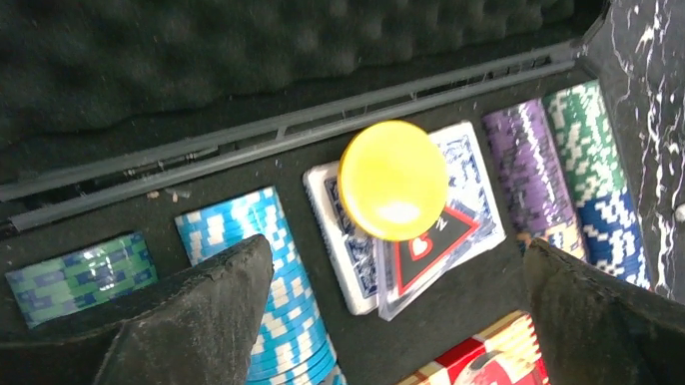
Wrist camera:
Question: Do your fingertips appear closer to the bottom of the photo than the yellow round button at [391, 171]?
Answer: yes

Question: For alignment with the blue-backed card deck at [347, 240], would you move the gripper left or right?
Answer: left

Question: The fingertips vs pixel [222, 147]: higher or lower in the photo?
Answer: lower

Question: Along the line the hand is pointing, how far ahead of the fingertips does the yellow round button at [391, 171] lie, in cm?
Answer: 4.0

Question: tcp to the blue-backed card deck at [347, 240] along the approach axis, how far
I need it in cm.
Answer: 2.2

